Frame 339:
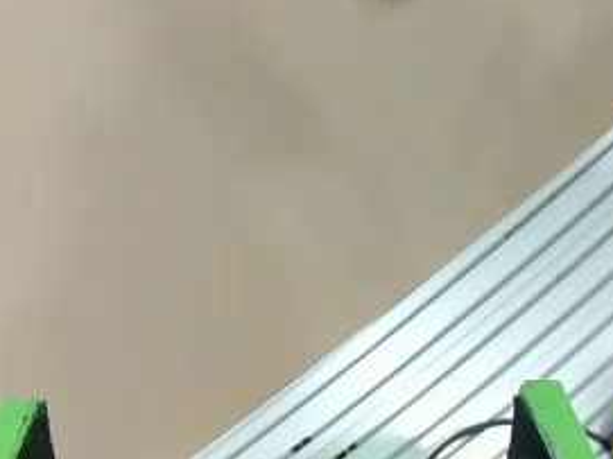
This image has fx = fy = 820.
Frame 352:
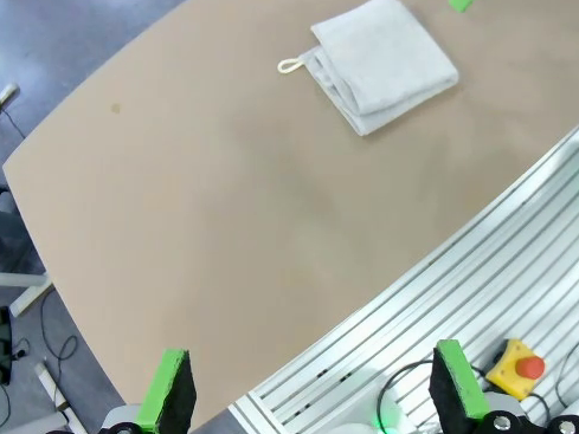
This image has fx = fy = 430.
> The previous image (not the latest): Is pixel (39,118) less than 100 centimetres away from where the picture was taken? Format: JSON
{"estimate": true}
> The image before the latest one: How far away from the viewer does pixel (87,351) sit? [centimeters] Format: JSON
{"estimate_cm": 59.6}
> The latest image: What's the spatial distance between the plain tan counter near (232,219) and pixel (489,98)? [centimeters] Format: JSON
{"estimate_cm": 43.0}
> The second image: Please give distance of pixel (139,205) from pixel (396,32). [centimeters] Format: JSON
{"estimate_cm": 47.3}
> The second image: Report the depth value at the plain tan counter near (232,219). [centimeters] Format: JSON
{"estimate_cm": 61.6}
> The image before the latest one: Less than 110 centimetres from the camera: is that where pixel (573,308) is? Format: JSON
{"estimate": true}
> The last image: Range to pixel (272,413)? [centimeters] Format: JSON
{"estimate_cm": 69.3}
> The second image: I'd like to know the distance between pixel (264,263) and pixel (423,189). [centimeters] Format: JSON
{"estimate_cm": 24.6}
